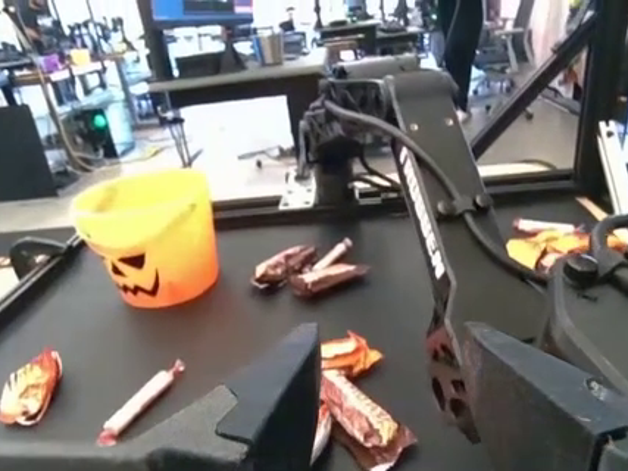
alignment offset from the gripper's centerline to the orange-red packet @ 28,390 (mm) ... 274 left, then 171 down
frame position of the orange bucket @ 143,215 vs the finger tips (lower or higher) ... higher
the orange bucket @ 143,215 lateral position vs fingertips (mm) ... 208 left
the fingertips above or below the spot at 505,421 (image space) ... above
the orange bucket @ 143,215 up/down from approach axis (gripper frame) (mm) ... 52 down
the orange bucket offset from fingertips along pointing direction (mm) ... 350
